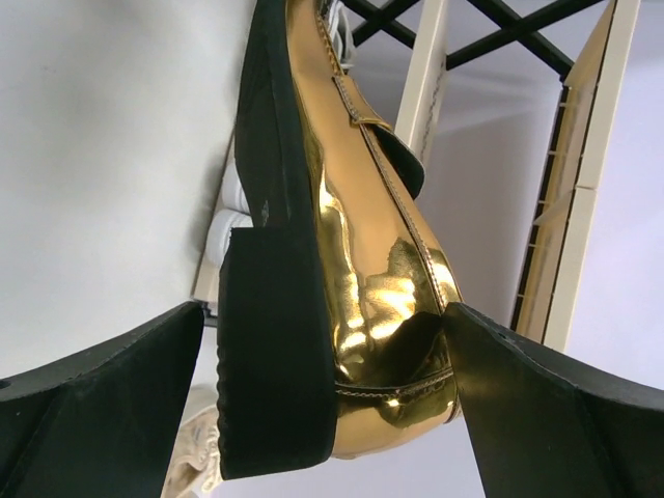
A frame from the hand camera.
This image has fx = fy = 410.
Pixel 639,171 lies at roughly 25.2 inches from the camera.
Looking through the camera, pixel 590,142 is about 16.4 inches away.
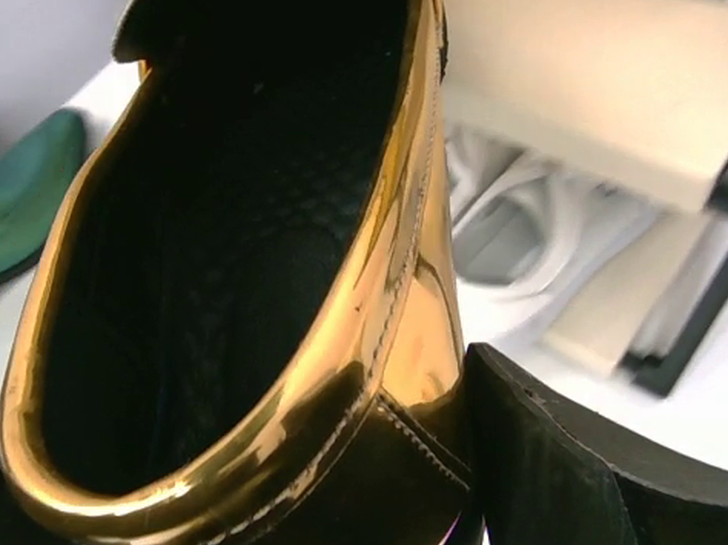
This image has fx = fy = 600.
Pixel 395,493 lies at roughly 3.8 inches from the camera.
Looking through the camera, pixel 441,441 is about 4.2 inches away.
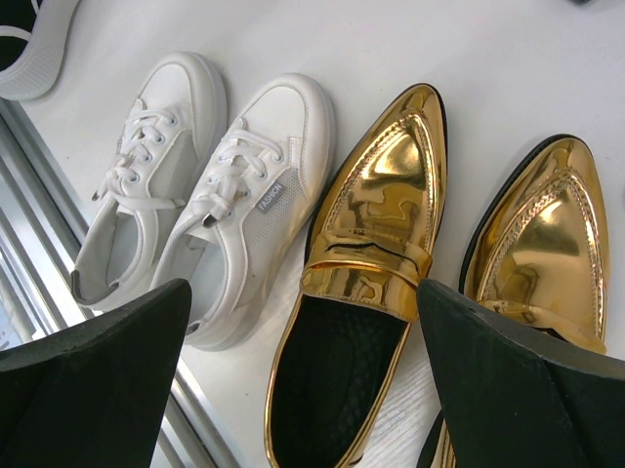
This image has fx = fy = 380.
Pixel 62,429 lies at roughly 2.9 inches from the camera.
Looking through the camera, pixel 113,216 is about 12.2 inches away.
